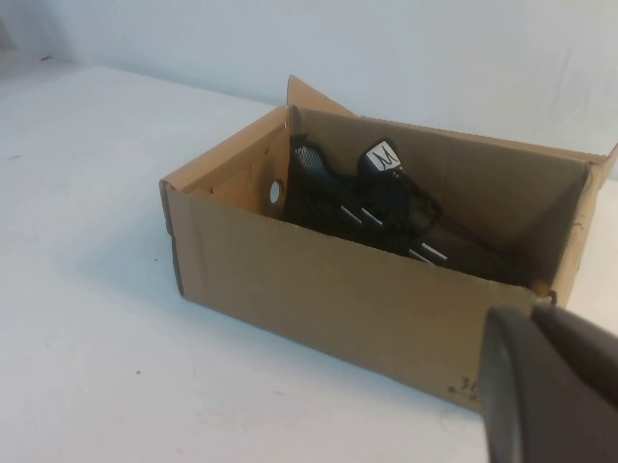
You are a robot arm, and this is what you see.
Q1. In this picture, how far from the camera is the spot at (268, 245)?
A1. 0.458 m.

Q2. The spot at (440, 18) is how far from the spot at (268, 245)?
A2. 0.473 m.

Q3. Please compute the straight-line distance between the spot at (406, 305) and the spot at (325, 197).
A3. 0.197 m.

Q4. Figure out the depth difference between the spot at (379, 66) and the closer spot at (325, 197)
A4. 0.275 m.

Q5. Could you estimate how far the spot at (440, 18) is from the camera?
A5. 0.765 m.

Q6. Let me check the distance from the spot at (379, 66) to the spot at (398, 387).
A6. 0.543 m.

